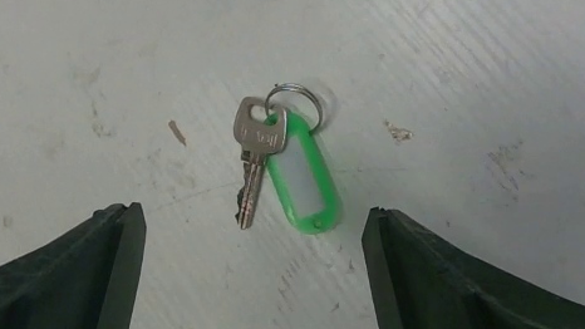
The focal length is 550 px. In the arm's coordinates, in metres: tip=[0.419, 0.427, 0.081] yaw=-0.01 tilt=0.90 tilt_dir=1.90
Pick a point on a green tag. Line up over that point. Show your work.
Green tag: at (299, 171)
Going straight down, the gripper lands at: (317, 194)
Error right in the image ≈ -0.008 m
Error up in the image ≈ 0.008 m
Image right, in the arm's axes = (cos(yaw), sin(yaw)) = (cos(-0.01), sin(-0.01)) = (1.000, -0.010)
Image up, in the arm's axes = (-sin(yaw), cos(yaw)) = (0.010, 1.000)
Move = error right × image right + error up × image up = -0.008 × (1.000, -0.010) + 0.008 × (0.010, 1.000) = (-0.008, 0.008) m
New position = tip + move = (0.419, 0.427) + (-0.008, 0.008) = (0.411, 0.435) m
Length of the move = √((-0.008)² + 0.008²) = 0.011 m
Lined up to begin with (within 0.02 m)? 0.011 < 0.02, so yes
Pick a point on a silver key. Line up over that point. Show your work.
Silver key: at (261, 138)
Going straight down, the gripper lands at: (317, 194)
Error right in the image ≈ -0.024 m
Error up in the image ≈ 0.021 m
Image right, in the arm's axes = (cos(yaw), sin(yaw)) = (cos(-0.01), sin(-0.01)) = (1.000, -0.010)
Image up, in the arm's axes = (-sin(yaw), cos(yaw)) = (0.010, 1.000)
Move = error right × image right + error up × image up = -0.024 × (1.000, -0.010) + 0.021 × (0.010, 1.000) = (-0.024, 0.021) m
New position = tip + move = (0.419, 0.427) + (-0.024, 0.021) = (0.395, 0.448) m
Length of the move = √((-0.024)² + 0.021²) = 0.032 m
Lined up to begin with (within 0.02 m)? 0.032 ≥ 0.02, so no
